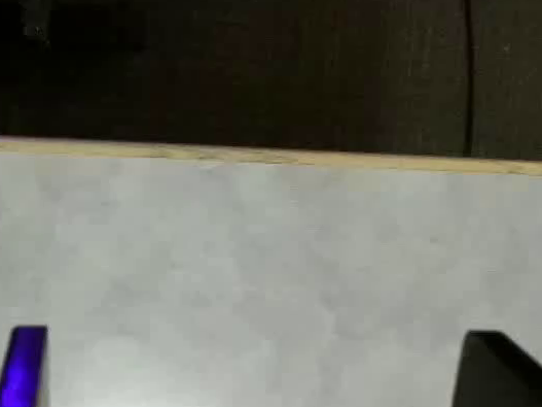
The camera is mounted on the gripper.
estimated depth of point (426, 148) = 1.49 meters
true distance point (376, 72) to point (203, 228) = 0.92 meters
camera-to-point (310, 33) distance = 1.42 meters
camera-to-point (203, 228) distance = 0.61 meters
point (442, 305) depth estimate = 0.67 meters
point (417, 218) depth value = 0.66 meters
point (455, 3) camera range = 1.51 meters
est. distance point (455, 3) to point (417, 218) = 0.95 meters
